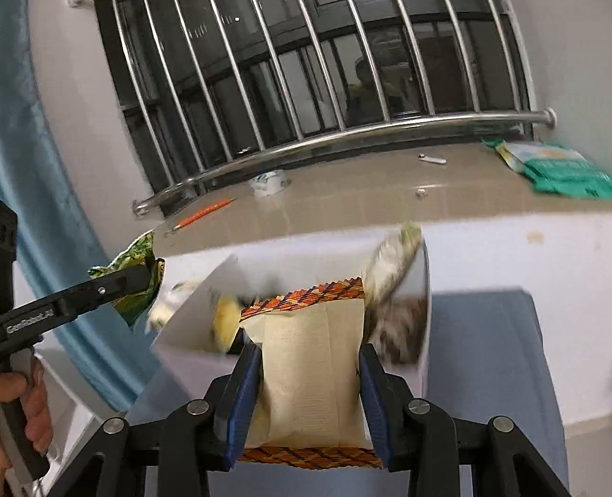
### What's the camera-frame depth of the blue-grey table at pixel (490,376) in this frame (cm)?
Depth: 25.1 centimeters.

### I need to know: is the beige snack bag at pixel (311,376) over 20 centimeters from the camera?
No

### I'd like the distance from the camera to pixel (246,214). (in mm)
It's 625 millimeters away.

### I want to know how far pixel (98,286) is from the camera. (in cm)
About 15.0 centimeters from the camera.

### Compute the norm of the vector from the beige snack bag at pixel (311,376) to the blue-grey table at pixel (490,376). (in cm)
Just about 26.9 centimeters.

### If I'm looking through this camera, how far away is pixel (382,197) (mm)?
Approximately 488 millimeters.

